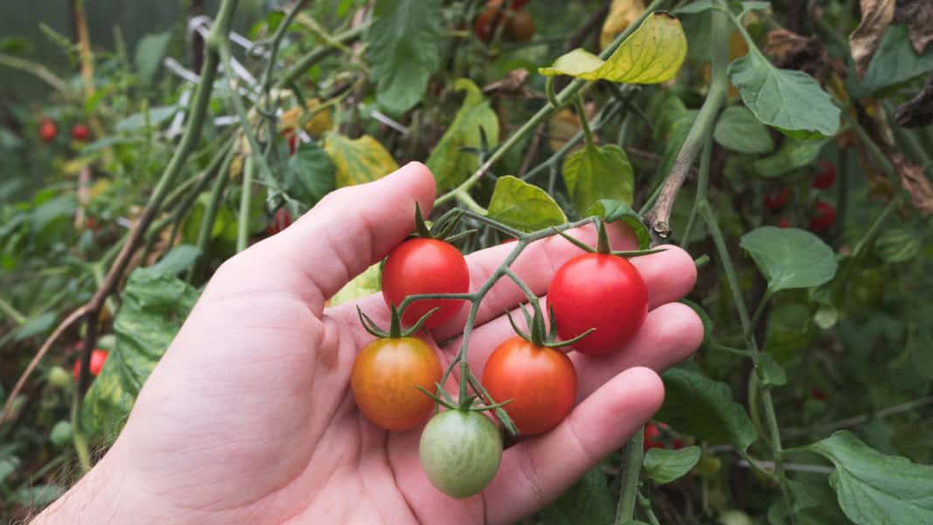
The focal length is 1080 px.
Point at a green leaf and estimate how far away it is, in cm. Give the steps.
Position in the image: (135, 345)
Opposite edges: (93, 435), (168, 275)
Span in the image = sqrt((168 - 93)**2 + (435 - 275)**2) = 177 px
True span ~ 7.3 cm
Depth = focal length * true span / span in the image = 1080 * 7.3 / 177 = 44.5 cm
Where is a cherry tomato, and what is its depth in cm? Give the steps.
Position in the image: (598, 302)
Opposite edges: (578, 256), (619, 348)
Span in the image = sqrt((619 - 578)**2 + (348 - 256)**2) = 101 px
True span ~ 3.3 cm
Depth = focal length * true span / span in the image = 1080 * 3.3 / 101 = 35.3 cm
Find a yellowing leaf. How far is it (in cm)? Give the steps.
Position in the image: (631, 56)
Opposite edges: (542, 74), (685, 42)
Span in the image = sqrt((685 - 542)**2 + (74 - 42)**2) = 147 px
True span ~ 4.7 cm
Depth = focal length * true span / span in the image = 1080 * 4.7 / 147 = 34.5 cm
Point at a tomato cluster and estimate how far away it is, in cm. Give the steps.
Position in the image: (509, 368)
Opposite edges: (359, 408), (646, 291)
Span in the image = sqrt((646 - 359)**2 + (408 - 291)**2) = 310 px
True span ~ 10.2 cm
Depth = focal length * true span / span in the image = 1080 * 10.2 / 310 = 35.5 cm
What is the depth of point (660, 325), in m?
0.370
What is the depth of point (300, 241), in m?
0.382
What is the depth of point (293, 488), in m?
0.390
